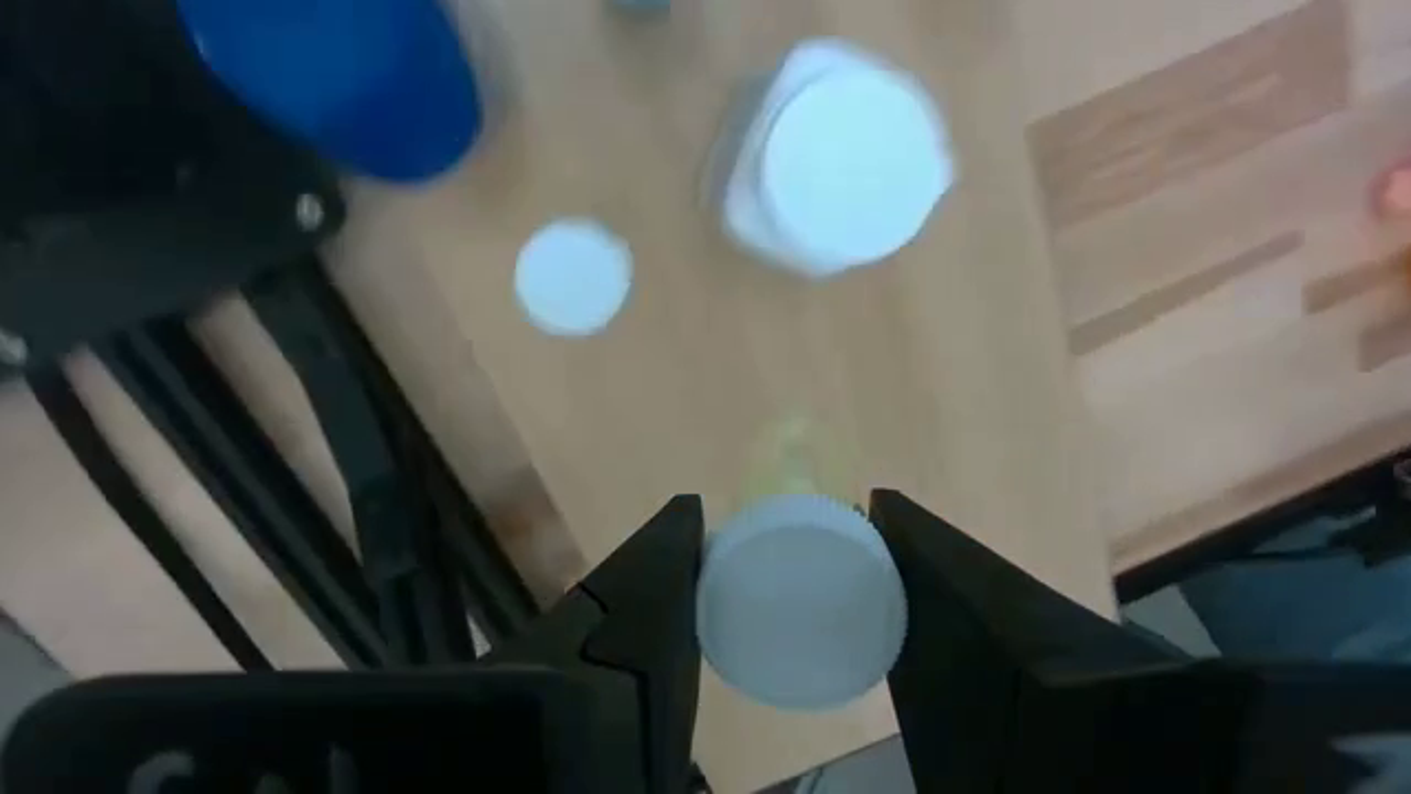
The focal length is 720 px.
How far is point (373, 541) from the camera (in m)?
0.235
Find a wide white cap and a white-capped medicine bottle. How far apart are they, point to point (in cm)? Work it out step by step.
Wide white cap: at (838, 162), depth ~ 14.4 cm
White-capped medicine bottle: at (799, 601), depth ~ 8.5 cm
Difference across the image ~ 7.4 cm
Depth difference = 14.4 - 8.5 = 5.9 cm
Distance = sqrt(difference across the image**2 + depth difference**2) = sqrt(7.4**2 + 5.9**2) = 9.5 cm
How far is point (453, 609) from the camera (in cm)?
24.0
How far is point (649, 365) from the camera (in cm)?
24.2
